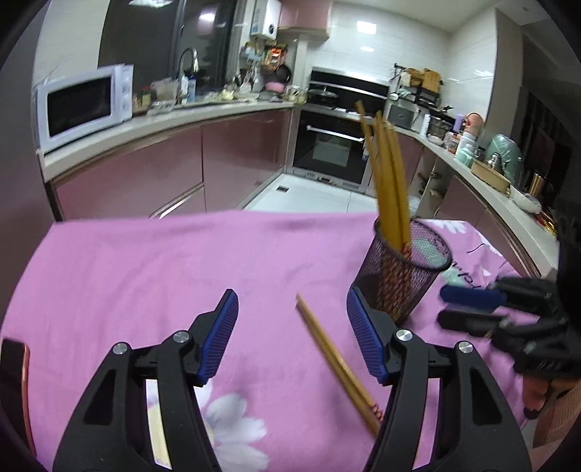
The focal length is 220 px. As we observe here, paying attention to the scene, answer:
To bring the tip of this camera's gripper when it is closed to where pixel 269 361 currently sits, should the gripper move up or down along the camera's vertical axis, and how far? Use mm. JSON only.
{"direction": "down", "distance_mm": 74}

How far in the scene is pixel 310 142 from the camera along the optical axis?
2108mm

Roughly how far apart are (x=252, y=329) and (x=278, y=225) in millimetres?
168

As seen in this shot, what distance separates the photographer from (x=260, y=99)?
172.0 centimetres

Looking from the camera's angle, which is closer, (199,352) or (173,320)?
(199,352)

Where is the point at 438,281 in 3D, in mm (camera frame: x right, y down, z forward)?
(218, 69, 276)

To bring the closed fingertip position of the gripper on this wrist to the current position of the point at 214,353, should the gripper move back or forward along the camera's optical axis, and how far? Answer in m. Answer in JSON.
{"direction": "back", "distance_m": 0.060}

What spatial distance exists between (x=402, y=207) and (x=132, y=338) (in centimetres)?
29.0

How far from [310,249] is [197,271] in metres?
0.15

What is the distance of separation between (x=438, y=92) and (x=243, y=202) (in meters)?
2.39

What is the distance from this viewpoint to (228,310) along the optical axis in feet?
0.31

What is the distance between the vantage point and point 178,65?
1092 mm

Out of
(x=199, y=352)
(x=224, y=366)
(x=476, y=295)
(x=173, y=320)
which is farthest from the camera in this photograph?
(x=173, y=320)

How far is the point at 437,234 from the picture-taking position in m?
0.20

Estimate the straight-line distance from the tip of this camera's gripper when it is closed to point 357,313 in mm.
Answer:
46

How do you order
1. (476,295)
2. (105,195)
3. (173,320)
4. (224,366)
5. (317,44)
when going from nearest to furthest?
1. (476,295)
2. (224,366)
3. (173,320)
4. (105,195)
5. (317,44)

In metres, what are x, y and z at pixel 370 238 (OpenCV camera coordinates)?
(0.123, 0.005, 0.334)

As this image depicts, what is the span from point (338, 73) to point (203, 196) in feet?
6.67

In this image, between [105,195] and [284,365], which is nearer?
[284,365]

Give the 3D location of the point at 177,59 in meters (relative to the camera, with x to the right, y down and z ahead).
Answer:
(-0.813, -1.253, 1.060)

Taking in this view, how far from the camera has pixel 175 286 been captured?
215mm

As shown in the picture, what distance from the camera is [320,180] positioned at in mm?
2293

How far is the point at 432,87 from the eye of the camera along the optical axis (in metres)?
1.66

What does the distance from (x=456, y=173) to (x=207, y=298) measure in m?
1.20

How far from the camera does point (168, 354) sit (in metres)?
0.06

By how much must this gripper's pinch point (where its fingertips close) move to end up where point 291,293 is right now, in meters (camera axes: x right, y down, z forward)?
(0.000, 0.028, 0.104)

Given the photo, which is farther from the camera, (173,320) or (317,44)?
(317,44)
